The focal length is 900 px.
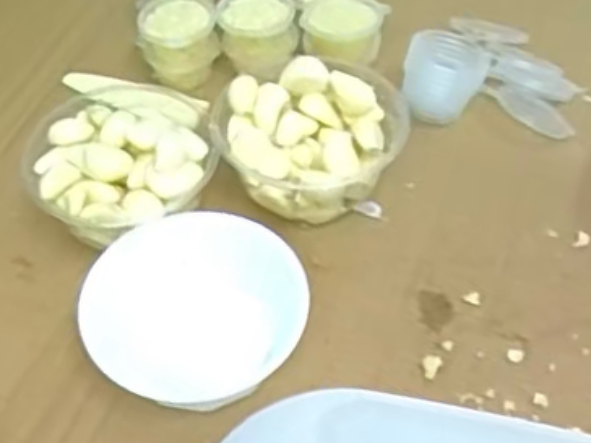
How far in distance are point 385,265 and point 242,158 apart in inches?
3.99

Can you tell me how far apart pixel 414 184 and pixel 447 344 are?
11.6 centimetres

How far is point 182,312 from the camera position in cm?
44.2

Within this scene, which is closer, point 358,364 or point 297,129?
point 358,364

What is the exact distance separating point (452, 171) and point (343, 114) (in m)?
0.079

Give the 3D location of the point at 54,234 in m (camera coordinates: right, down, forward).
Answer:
(-0.144, 0.008, 0.530)

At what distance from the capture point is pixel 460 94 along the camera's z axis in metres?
0.580

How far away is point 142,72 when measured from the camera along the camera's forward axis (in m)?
0.635

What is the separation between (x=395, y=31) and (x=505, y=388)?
0.276 metres

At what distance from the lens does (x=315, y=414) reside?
44.6 centimetres

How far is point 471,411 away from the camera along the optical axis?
1.475 feet

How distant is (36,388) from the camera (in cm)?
46.7

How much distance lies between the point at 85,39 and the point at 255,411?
340mm

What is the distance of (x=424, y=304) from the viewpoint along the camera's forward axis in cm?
49.7

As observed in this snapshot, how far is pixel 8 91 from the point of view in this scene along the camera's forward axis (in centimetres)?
61.8

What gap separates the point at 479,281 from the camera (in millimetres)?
505

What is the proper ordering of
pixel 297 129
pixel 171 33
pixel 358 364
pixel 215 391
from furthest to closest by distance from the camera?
pixel 171 33, pixel 297 129, pixel 358 364, pixel 215 391

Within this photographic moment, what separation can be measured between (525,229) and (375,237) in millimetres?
86

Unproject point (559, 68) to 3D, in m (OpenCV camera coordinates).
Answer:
(0.167, -0.096, 0.589)

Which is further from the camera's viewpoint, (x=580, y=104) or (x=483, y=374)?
(x=580, y=104)

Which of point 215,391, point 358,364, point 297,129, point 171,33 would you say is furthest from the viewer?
point 171,33

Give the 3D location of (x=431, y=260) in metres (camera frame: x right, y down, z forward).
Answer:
(0.076, 0.022, 0.516)

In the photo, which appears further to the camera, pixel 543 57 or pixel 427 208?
pixel 543 57
